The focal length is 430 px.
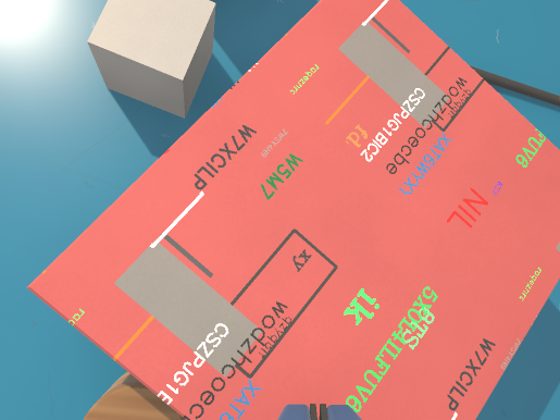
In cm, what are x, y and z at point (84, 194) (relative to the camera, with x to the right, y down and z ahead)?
(-8.5, -0.7, 18.9)

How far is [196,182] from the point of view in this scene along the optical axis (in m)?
0.130

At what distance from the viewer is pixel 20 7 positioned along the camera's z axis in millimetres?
200

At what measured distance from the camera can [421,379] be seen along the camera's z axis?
13.1cm

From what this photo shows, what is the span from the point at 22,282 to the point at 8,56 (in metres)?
0.100

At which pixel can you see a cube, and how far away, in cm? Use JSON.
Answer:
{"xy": [153, 40], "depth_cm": 17.0}

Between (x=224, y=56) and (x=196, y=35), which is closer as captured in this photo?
(x=196, y=35)

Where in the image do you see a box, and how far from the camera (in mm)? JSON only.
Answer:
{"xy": [334, 241], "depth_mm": 134}

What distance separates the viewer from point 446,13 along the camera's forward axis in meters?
0.246

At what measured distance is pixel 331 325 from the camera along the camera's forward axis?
129 millimetres

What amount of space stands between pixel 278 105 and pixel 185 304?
0.224 feet

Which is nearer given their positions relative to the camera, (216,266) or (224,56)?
(216,266)

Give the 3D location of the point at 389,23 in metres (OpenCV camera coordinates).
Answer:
(0.039, -0.066, 0.154)

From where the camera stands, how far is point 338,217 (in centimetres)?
13.6

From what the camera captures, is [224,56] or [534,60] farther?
[534,60]

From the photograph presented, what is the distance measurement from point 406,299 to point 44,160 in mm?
160

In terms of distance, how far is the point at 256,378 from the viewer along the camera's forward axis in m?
0.122

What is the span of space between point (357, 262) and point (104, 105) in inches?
5.43

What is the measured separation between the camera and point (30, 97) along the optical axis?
0.193 meters
